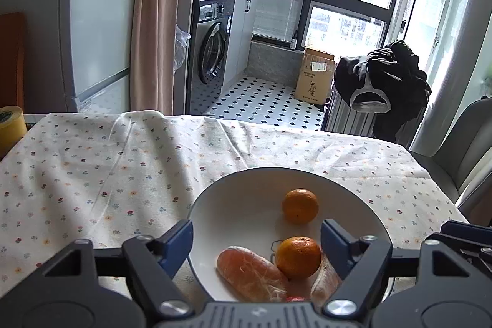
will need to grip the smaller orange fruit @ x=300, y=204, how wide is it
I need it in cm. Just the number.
4.0

